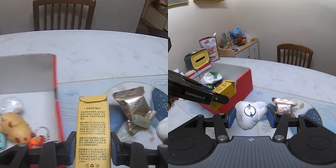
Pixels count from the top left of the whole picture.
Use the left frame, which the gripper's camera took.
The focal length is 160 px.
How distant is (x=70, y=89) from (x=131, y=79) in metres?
0.18

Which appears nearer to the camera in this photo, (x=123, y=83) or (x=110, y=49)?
(x=123, y=83)

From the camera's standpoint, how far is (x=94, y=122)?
14.8 cm

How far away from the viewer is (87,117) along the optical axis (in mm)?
152

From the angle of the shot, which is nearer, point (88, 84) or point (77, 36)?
point (88, 84)

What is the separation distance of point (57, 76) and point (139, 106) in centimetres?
22.1

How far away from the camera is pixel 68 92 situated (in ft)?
1.27

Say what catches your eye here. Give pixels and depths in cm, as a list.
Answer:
- silver foil packet (133, 105): 32.8 cm
- yellow carton (93, 130): 14.2 cm
- wooden chair (63, 12): 109.2 cm
- red box (37, 105): 34.4 cm

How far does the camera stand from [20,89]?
0.35 m

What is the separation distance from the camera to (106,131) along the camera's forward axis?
0.14 m

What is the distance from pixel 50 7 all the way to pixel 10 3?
30.6cm

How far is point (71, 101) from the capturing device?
0.37m

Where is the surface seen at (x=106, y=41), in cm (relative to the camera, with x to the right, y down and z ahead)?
(8.5, -16.3, 59.1)

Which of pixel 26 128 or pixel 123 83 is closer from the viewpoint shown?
pixel 26 128

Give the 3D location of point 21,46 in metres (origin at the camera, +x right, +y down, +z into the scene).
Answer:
(-0.212, -0.128, 0.504)

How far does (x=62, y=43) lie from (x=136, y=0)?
1.05 meters

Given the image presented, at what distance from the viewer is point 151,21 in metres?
2.71

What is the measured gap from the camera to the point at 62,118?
330 millimetres
